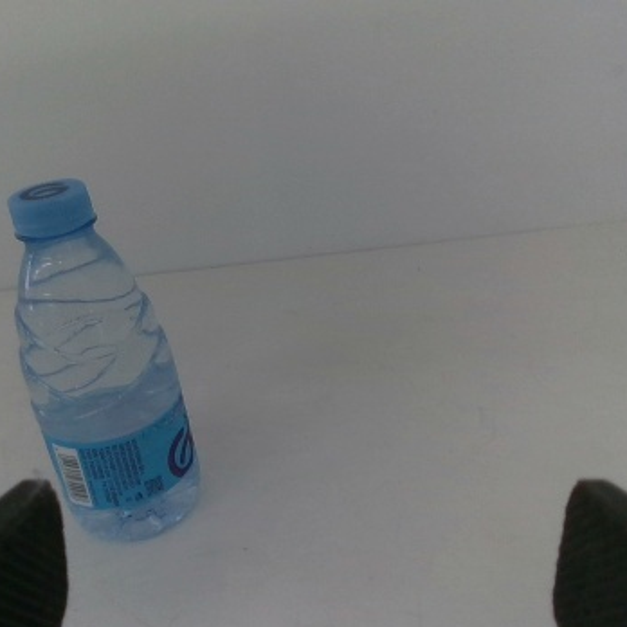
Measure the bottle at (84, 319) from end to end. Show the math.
Actual size ≈ 16.6 cm
Edge pixels: (46, 184), (146, 536)
Apparent size = √((146 − 46)² + (536 − 184)²) = 366 px
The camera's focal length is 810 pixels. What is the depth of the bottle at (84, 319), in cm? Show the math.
Distance = focal length × actual size / apparent size = 810 × 16.6 / 366 = 36.7 cm
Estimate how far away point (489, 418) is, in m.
0.43
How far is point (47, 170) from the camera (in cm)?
62.6
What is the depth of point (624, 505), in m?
0.10
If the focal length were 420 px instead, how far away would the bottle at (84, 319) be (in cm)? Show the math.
Distance = focal length × actual size / apparent size = 420 × 16.6 / 366 = 19.0 cm
